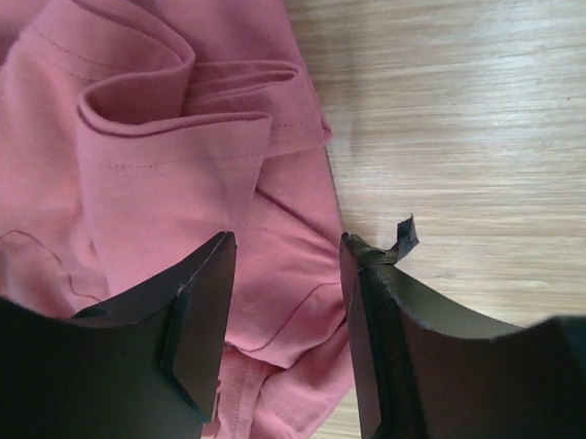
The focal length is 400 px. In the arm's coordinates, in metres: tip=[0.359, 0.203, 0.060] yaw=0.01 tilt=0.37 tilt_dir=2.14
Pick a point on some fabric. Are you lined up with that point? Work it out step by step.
Fabric: at (142, 118)
Where the gripper would land: (301, 200)
Error right in the image: about -0.055 m
Error up in the image: about 0.041 m
Image right, in the arm's axes = (cos(yaw), sin(yaw)) = (cos(0.01), sin(0.01)) = (1.000, 0.010)
Image up, in the arm's axes = (-sin(yaw), cos(yaw)) = (-0.010, 1.000)
Move = error right * image right + error up * image up = -0.055 * (1.000, 0.010) + 0.041 * (-0.010, 1.000) = (-0.055, 0.040) m
Goal = tip + move = (0.359, 0.203) + (-0.055, 0.040) = (0.304, 0.243) m
Distance to move = sqrt((-0.055)^2 + 0.040^2) = 0.068 m
Lined up (within 0.02 m)? 0.068 >= 0.02, so no
